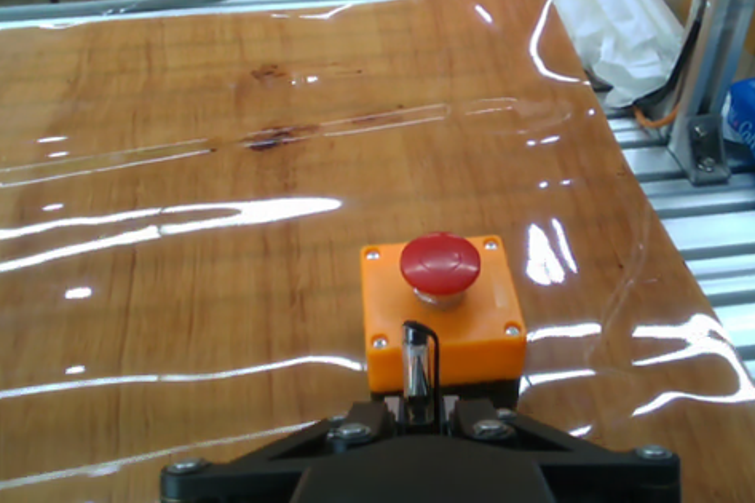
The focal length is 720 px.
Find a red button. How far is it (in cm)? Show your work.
Position in the image: (438, 256)
Endpoints: (401, 264), (479, 264)
Apparent span = 479 - 401 = 78 px
Actual span ~ 3.8 cm
Distance from the camera = focal length * actual span / apparent span = 720 * 3.8 / 78 = 35.1 cm
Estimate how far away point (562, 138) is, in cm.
56.5
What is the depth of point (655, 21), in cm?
60.7
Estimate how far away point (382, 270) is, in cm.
37.0
